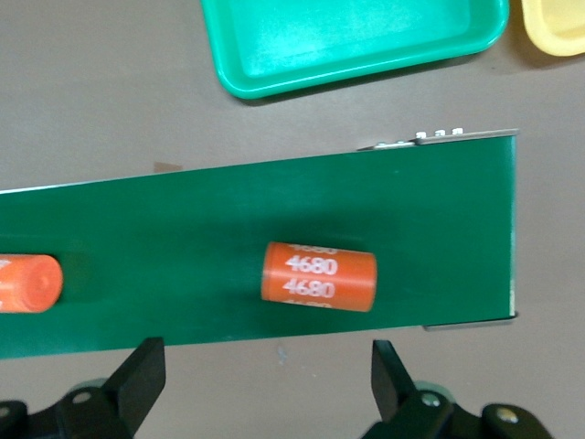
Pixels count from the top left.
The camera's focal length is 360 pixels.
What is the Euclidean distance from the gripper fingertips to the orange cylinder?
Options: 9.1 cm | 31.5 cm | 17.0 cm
9.1 cm
